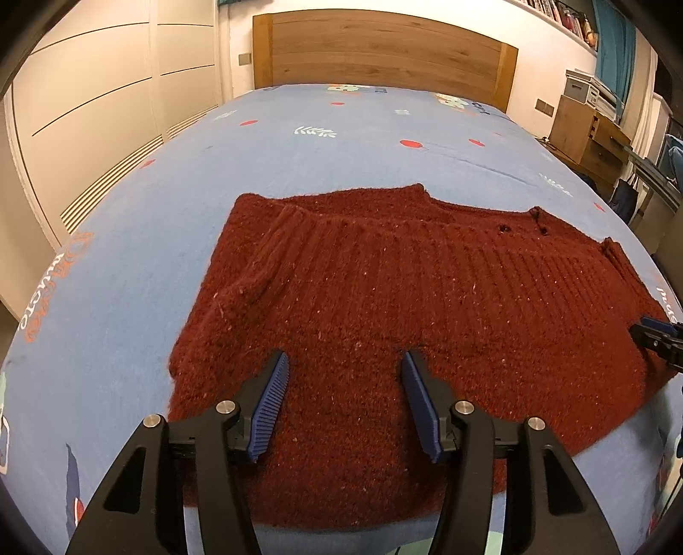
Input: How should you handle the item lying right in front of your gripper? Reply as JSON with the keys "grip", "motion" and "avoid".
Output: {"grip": "pinch a fold or edge of the fabric firmly", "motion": "lift and fold slowly, then lay it flat", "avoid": "snagging or stretching the knit"}
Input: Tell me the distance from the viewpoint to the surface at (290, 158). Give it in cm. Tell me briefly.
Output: 37.2 centimetres or so.
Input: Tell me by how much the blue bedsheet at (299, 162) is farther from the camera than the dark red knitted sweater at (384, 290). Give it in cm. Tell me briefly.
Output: Roughly 20.8 centimetres.
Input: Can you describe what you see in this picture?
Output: A dark red knitted garment lies on a bed with a blue patterned sheet, with black gripper jaws in the foreground and a bedroom with pale cupboards and wooden furniture behind.
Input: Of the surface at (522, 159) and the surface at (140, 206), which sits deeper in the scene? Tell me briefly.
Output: The surface at (522, 159), by depth.
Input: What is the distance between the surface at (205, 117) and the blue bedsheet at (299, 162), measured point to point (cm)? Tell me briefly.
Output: About 64.0 centimetres.
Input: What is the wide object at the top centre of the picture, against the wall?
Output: A wooden headboard
